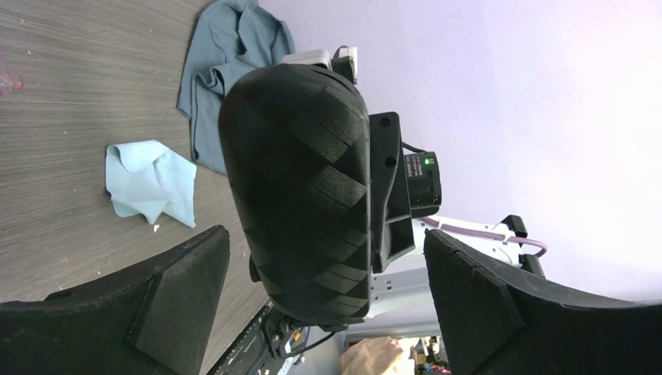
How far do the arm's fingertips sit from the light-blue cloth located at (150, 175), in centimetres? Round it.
Roughly 31 cm
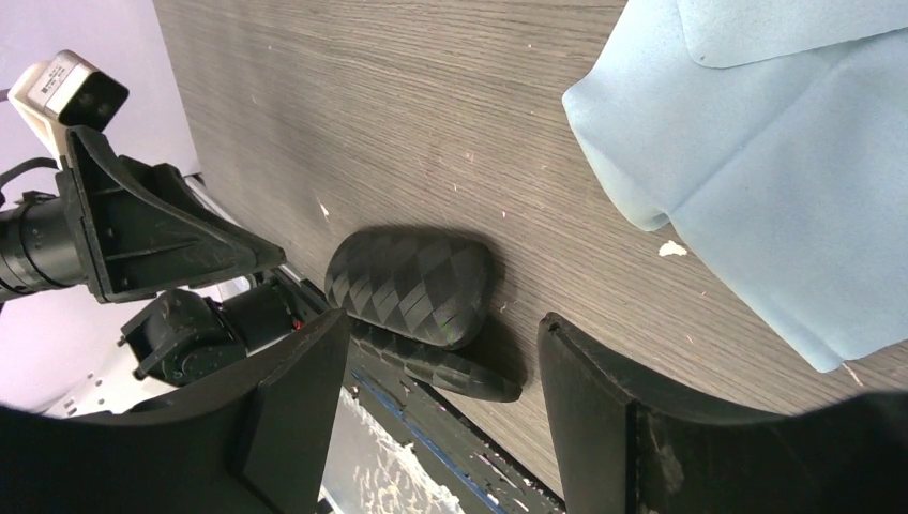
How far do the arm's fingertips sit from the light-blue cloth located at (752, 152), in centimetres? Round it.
Roughly 11 cm
